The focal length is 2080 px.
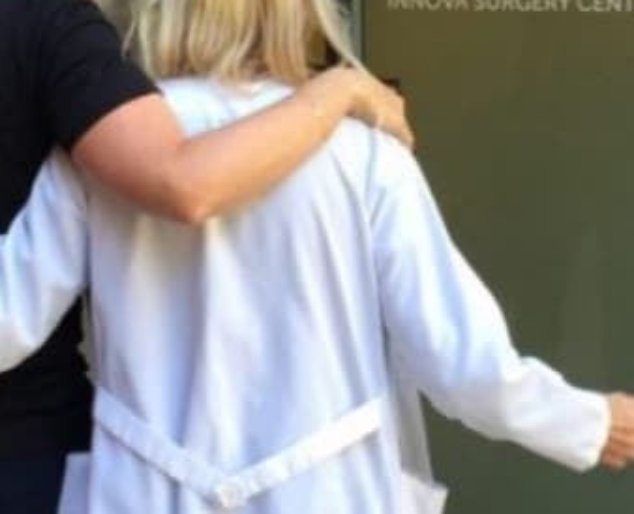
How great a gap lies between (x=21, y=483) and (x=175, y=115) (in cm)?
51

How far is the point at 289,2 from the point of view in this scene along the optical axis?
2.66m

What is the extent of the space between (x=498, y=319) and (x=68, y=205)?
0.55 metres

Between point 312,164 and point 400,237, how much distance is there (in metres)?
0.14

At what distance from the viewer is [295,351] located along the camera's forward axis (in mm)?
2617

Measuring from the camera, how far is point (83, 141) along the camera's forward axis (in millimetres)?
2500

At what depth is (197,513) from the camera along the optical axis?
2643 mm

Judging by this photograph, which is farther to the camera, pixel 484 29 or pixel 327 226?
pixel 484 29

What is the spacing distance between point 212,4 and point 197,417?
526 mm

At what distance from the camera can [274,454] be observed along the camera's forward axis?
2639 mm

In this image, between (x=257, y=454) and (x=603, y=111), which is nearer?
(x=257, y=454)

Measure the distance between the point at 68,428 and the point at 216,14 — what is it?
57 cm

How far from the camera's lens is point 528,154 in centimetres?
472

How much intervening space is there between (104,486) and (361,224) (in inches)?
18.5

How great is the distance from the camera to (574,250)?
4.72 m

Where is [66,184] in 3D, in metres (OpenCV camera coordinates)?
(-0.31, -0.09, 2.59)

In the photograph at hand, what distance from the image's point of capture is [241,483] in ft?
8.63

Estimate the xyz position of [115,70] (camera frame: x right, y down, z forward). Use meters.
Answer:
(-0.25, -0.23, 2.52)

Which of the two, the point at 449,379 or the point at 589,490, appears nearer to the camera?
the point at 449,379

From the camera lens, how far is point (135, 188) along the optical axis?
8.16ft

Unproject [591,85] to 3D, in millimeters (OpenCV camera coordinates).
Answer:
(612, -382, 4641)
